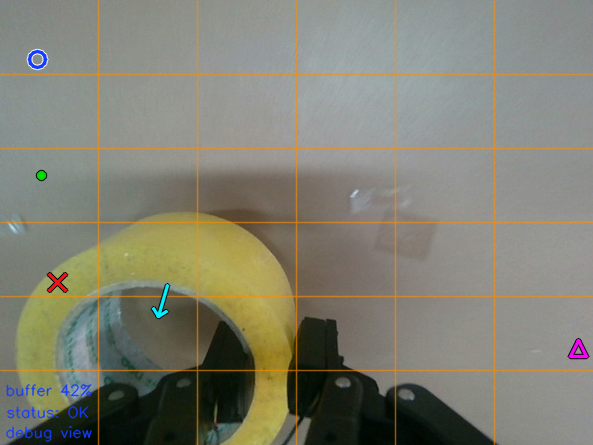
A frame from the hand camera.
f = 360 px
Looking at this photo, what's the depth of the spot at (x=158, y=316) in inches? 8.1 in
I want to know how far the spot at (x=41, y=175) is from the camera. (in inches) 7.5 in
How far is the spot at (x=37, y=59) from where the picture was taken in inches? 7.0 in
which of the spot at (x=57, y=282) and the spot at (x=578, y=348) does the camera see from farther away The spot at (x=578, y=348)
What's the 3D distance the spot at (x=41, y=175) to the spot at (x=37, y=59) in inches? 2.3 in
